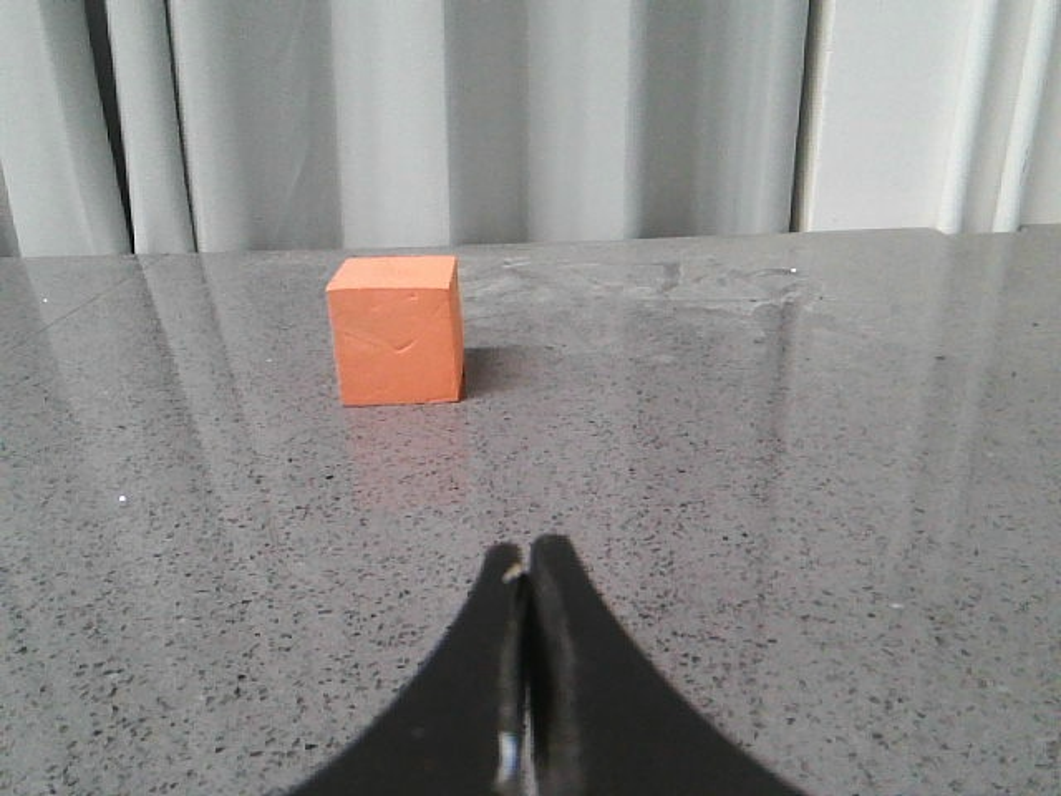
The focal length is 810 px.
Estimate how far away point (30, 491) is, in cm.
34.4
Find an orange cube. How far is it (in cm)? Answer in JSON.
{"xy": [392, 305], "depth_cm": 39.6}
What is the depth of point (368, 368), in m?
0.408
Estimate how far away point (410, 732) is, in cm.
6.9
